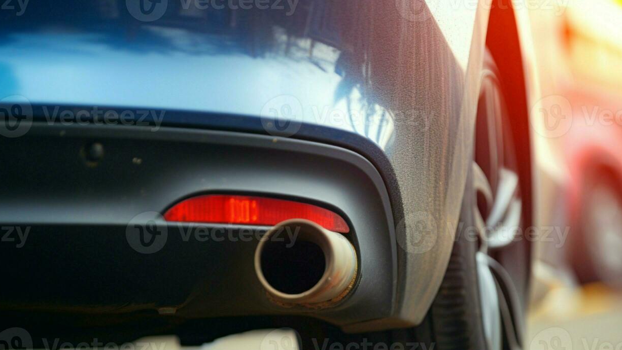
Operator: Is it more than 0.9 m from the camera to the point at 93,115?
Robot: yep
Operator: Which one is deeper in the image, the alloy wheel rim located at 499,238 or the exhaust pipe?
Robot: the alloy wheel rim
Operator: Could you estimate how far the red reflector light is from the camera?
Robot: around 1.58 m
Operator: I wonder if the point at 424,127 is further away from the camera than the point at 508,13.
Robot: nope
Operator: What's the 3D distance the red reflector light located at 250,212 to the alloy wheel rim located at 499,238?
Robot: around 0.68 m
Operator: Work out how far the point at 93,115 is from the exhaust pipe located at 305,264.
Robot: around 0.30 m
